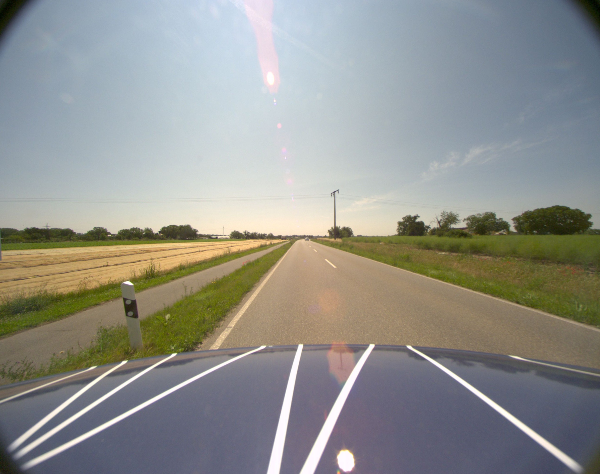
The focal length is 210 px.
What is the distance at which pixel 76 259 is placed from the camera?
91.4ft

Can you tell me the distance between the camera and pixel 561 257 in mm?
12401

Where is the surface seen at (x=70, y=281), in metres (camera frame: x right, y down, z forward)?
(-14.06, 2.57, 12.81)

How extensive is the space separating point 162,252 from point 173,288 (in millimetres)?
34145

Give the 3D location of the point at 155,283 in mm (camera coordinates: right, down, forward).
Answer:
(-6927, 2099, 9991)

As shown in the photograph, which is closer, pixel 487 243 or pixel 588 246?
pixel 588 246

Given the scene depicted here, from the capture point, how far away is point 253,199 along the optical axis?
143 ft

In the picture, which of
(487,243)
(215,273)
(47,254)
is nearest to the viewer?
(215,273)

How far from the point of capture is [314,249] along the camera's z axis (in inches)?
1036

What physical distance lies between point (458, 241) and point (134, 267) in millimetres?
31839

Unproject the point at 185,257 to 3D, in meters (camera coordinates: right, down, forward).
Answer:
(-14.78, 2.29, 26.94)

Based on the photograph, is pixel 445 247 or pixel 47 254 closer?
pixel 445 247

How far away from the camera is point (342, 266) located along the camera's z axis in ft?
37.9

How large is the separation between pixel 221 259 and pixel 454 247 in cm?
2417

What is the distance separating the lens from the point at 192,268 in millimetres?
15055

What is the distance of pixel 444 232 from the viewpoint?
2349 inches

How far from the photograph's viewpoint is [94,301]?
23.3ft

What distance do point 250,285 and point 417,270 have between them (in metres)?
7.66

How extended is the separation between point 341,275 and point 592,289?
7.47m

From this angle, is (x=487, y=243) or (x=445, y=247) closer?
(x=487, y=243)

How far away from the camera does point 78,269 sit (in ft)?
61.2

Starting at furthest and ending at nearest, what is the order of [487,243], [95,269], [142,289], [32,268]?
[32,268] → [487,243] → [95,269] → [142,289]

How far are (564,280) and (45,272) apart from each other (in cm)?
3109
